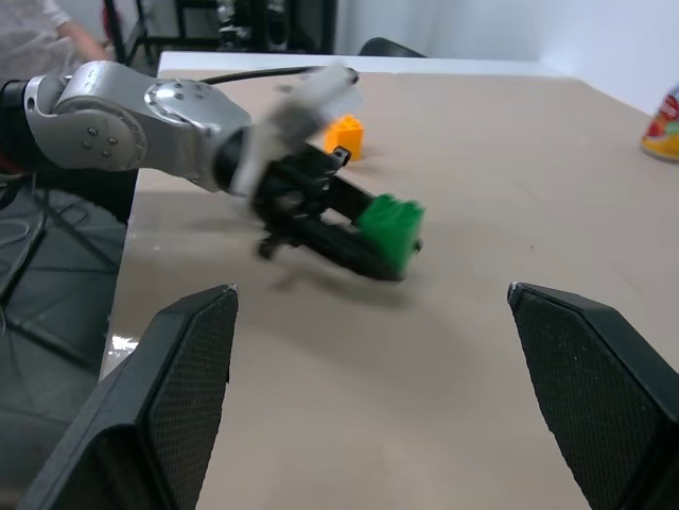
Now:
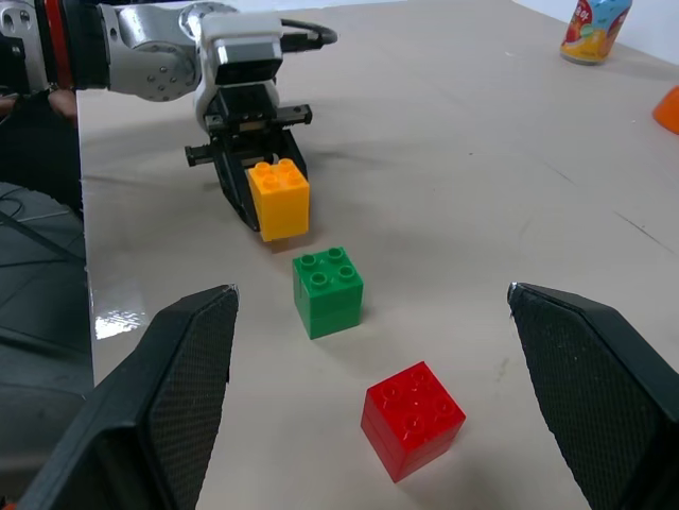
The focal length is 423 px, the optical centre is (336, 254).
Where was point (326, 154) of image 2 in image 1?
hidden
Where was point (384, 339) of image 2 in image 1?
[406, 461]
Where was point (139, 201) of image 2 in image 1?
[176, 250]
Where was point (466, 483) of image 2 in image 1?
out of view
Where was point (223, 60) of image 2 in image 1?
moved
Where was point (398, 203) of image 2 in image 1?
[444, 294]
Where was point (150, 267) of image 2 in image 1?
hidden
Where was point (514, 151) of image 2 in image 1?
[580, 251]
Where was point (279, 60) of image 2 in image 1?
moved
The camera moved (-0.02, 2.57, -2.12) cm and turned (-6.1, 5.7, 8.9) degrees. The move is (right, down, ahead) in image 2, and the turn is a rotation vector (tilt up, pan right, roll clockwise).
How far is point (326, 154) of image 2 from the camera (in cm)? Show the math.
Match in image 1: hidden, so can't triangulate
Depth ≈ 37.1 cm
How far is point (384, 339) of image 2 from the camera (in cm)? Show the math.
Match in image 1: (406, 461)
Lens distortion: small
Corrected for the turn = (406, 461) rotated by (6.1, -5.7, -8.9) degrees = (387, 396)
Shift in y = 396 − 339 = 57 px
Pixels from centre = 396 − 254 = 142 px
Depth = (focal length × move down − pixels from centre × move ahead) / shift = (423 × 2.57 − 142 × (-2.12)) / 57 = (1087.11 − (-301.04)) / 57 = 1388.15 / 57 = 24.4 cm
